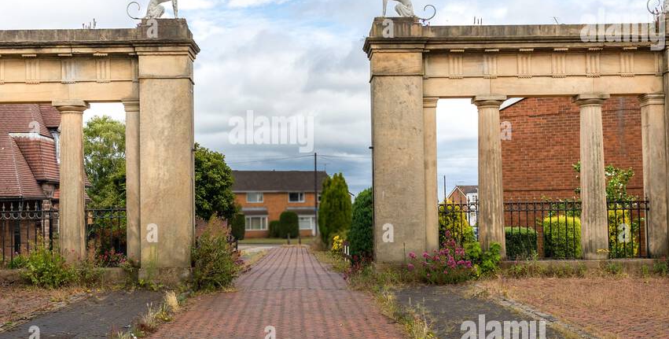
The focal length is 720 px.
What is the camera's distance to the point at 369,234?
17268mm

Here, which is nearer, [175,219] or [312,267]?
[175,219]

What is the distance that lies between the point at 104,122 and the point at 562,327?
34.4 meters

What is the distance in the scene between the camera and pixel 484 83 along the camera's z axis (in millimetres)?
15120

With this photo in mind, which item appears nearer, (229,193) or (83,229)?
(83,229)

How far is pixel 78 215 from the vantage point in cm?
1409

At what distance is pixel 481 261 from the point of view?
48.9ft

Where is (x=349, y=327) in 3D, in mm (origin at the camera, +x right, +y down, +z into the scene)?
(192, 2104, 9676)

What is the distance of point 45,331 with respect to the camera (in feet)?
29.7

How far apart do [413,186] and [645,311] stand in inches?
201

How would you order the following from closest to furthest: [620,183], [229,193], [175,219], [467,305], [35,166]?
1. [467,305]
2. [175,219]
3. [620,183]
4. [35,166]
5. [229,193]

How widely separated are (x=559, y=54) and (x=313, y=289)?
697cm

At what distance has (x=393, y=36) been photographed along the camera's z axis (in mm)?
14464

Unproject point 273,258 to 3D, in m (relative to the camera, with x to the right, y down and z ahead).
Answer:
(-2.62, 3.84, 31.09)

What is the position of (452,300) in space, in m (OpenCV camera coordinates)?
(1.91, 2.15, 12.04)

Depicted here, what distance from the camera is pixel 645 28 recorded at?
15.3 meters

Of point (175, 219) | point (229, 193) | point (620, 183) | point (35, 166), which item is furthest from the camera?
point (229, 193)

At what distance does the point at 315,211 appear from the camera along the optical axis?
68.5m

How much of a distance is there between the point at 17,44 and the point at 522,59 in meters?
10.2

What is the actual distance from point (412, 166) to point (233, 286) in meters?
4.37

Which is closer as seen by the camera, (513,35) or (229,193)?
(513,35)

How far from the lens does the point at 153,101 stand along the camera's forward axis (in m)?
13.8

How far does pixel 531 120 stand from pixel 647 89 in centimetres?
873
